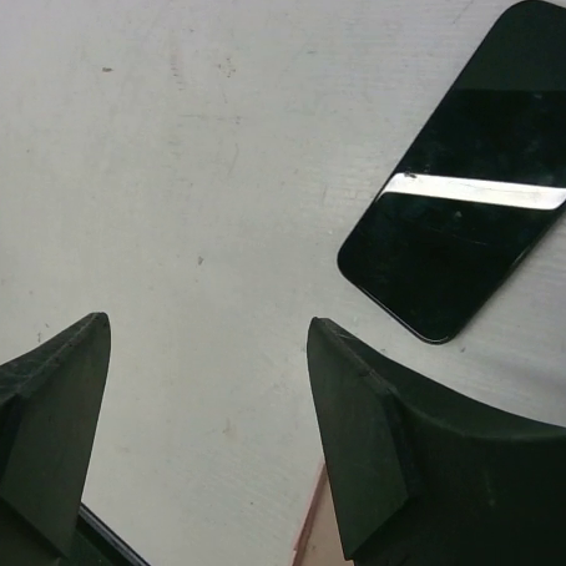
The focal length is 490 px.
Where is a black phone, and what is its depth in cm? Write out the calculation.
Position in the image: (524, 130)
Edge pixels: (429, 120), (562, 212)
Size in the image = √((562 - 429)² + (212 - 120)²) = 162 px
Real size ≈ 7.0 cm
Distance = focal length × real size / size in the image = 490 × 7.0 / 162 = 21.2 cm
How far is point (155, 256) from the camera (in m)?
0.35
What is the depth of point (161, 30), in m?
0.35
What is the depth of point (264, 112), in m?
0.30
